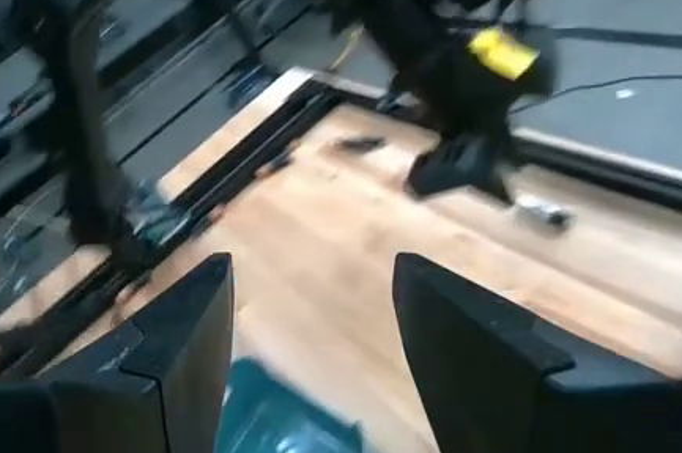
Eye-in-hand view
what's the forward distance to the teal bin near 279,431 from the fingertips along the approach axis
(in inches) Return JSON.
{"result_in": 9.6}

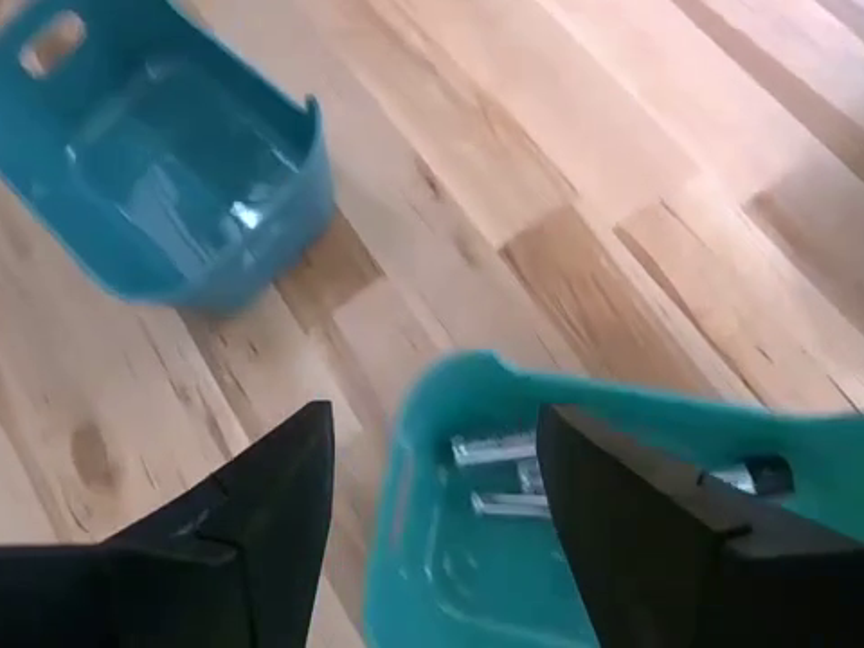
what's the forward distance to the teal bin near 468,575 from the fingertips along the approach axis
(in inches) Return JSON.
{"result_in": 2.9}

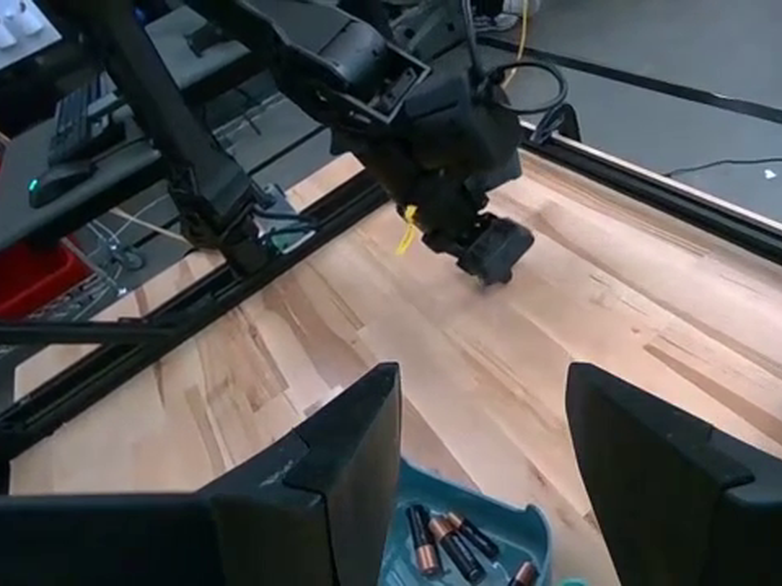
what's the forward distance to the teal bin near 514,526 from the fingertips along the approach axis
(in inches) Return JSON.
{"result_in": 7.5}

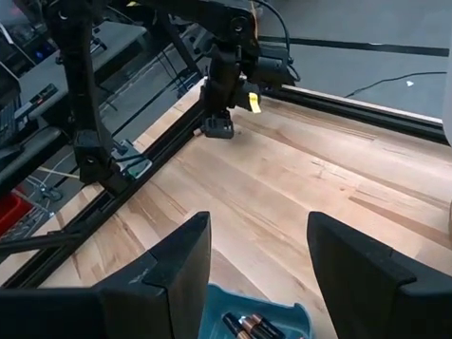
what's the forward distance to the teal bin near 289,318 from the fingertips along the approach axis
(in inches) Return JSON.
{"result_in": 7.3}

